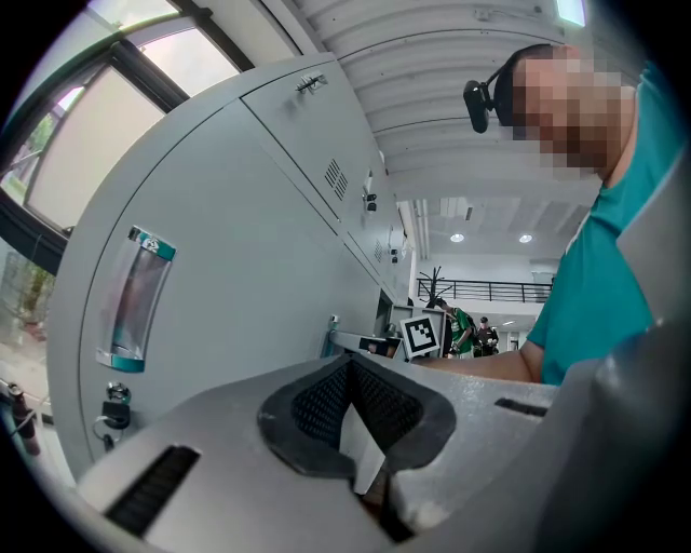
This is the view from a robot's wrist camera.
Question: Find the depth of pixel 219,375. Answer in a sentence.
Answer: Relative to the camera, pixel 219,375 sits at a depth of 12.7 centimetres.

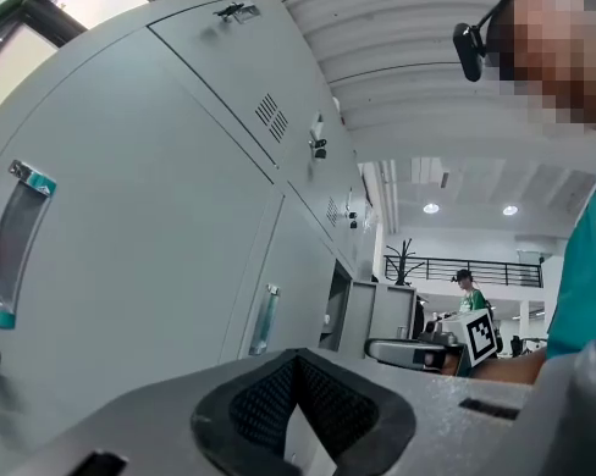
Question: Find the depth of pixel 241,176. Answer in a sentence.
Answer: Relative to the camera, pixel 241,176 sits at a depth of 22.8 centimetres.

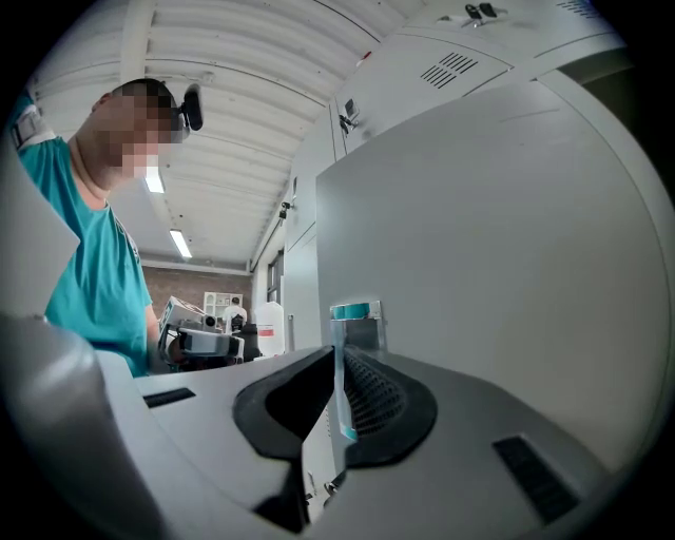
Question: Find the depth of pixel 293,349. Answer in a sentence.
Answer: Relative to the camera, pixel 293,349 sits at a depth of 34.4 centimetres.

